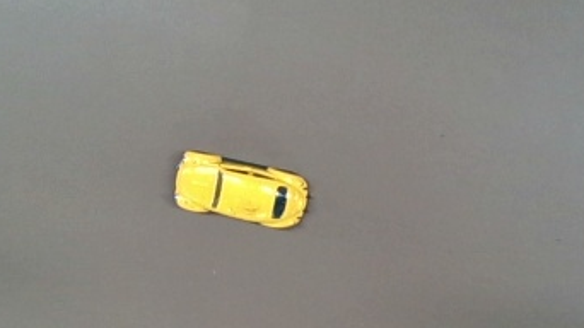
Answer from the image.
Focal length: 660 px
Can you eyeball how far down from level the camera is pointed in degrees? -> 84 degrees.
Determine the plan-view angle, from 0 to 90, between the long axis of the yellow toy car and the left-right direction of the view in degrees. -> 11 degrees.
